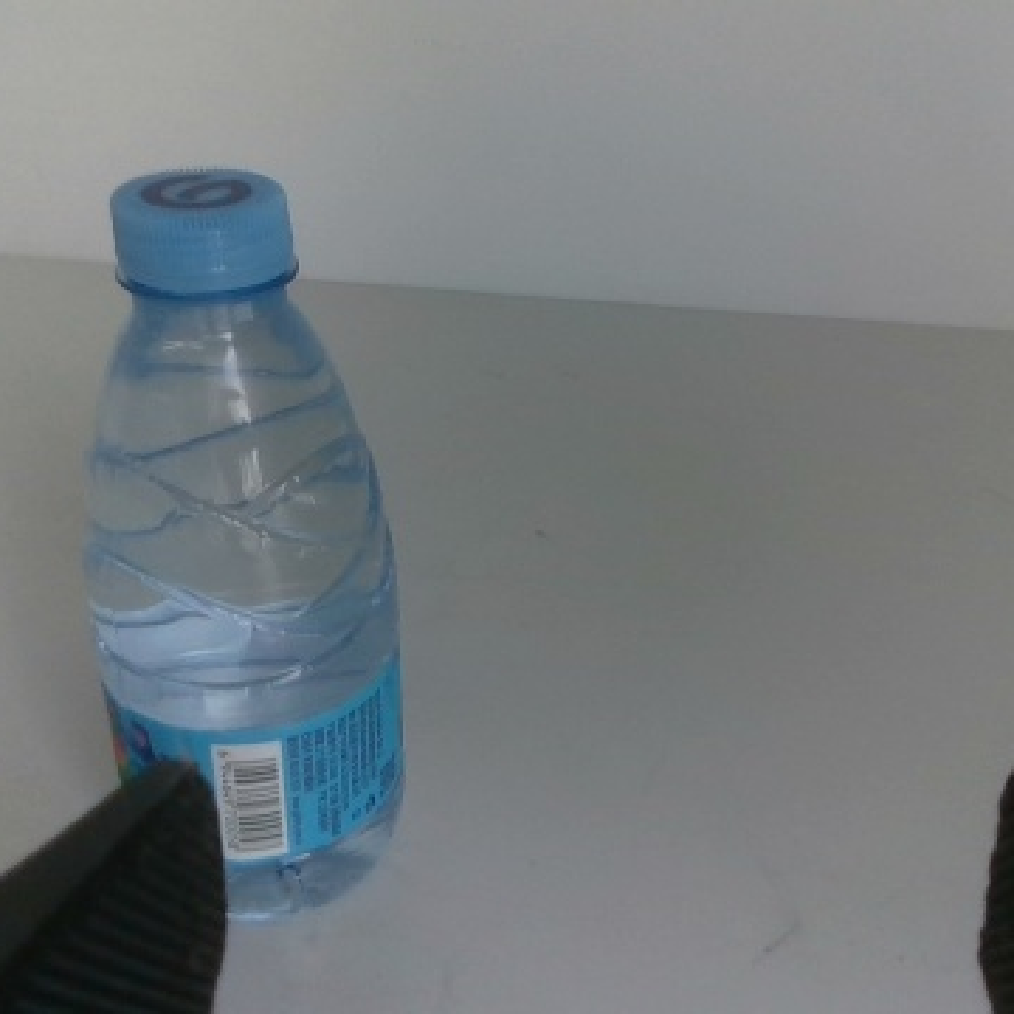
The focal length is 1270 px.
**Question:** If the robot must leave behind whichever item appears nearer the top of the photo, which of the bottle at (238, 550) or the blue cap at (204, 243) does it take?
**Answer:** The bottle.

**Question:** Pushing the bottle at (238, 550) leftward: does that bring it nearer the image centre?
**Answer:** No.

**Question:** Should a centred tool travel away from or towards the left side of the frame to grab the blue cap at (204, 243)?
**Answer:** Towards.

